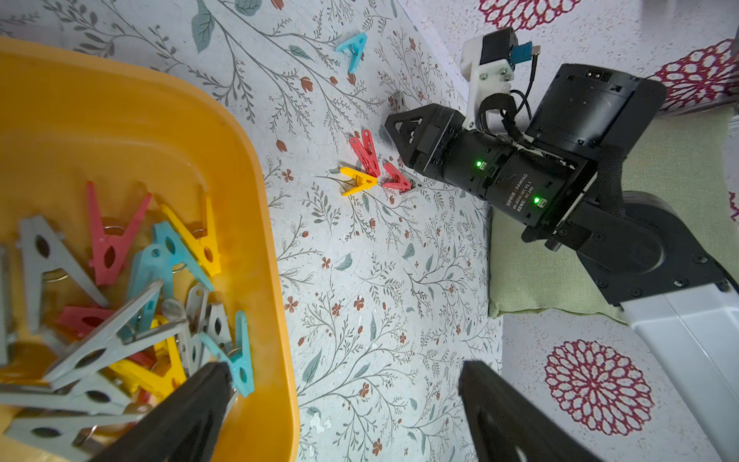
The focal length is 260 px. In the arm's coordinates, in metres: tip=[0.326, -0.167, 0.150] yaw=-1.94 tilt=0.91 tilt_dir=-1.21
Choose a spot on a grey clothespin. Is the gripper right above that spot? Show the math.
Grey clothespin: at (47, 255)
Going straight down, the gripper lands at: (226, 314)
Offset right in the image ≈ -0.090 m
Offset up in the image ≈ 0.040 m
Image right, in the arm's axes = (cos(yaw), sin(yaw)) = (cos(-1.94), sin(-1.94)) = (-0.361, -0.933)
Image up, in the arm's axes = (-sin(yaw), cos(yaw)) = (0.933, -0.361)
Move = offset right × image right + offset up × image up = -0.090 × (-0.361, -0.933) + 0.040 × (0.933, -0.361) = (0.070, 0.070) m
Target = tip + move = (0.326, -0.167) + (0.070, 0.070) = (0.396, -0.097) m
Distance to move = √(0.070² + 0.070²) = 0.099 m
Lined up (within 0.02 m)? 0.099 ≥ 0.02, so no
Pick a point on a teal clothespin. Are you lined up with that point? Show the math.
Teal clothespin: at (355, 44)
Going straight down, the gripper lands at: (226, 314)
Offset right in the image ≈ 0.142 m
Offset up in the image ≈ 0.281 m
Image right, in the arm's axes = (cos(yaw), sin(yaw)) = (cos(-1.94), sin(-1.94)) = (-0.361, -0.933)
Image up, in the arm's axes = (-sin(yaw), cos(yaw)) = (0.933, -0.361)
Move = offset right × image right + offset up × image up = 0.142 × (-0.361, -0.933) + 0.281 × (0.933, -0.361) = (0.211, -0.234) m
Target = tip + move = (0.326, -0.167) + (0.211, -0.234) = (0.537, -0.401) m
Distance to move = √(0.211² + (-0.234)²) = 0.315 m
Lined up (within 0.02 m)? 0.315 ≥ 0.02, so no
